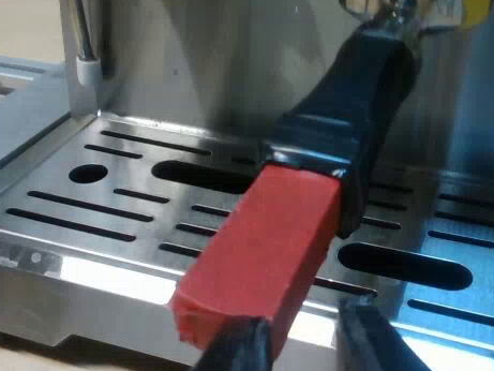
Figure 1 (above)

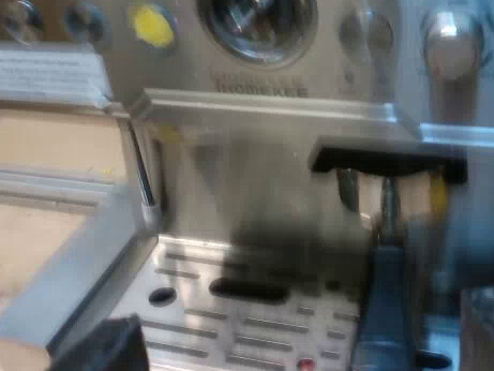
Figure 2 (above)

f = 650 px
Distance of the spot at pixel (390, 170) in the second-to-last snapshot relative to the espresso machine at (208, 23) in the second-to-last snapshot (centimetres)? That's roughly 11.9 cm.
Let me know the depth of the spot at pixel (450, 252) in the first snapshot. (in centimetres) Estimated at 28.5 cm.
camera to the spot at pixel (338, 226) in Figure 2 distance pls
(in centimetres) Estimated at 43.4 cm.
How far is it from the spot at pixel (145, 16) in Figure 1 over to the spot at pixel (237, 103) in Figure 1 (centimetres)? 6.3 cm or so.
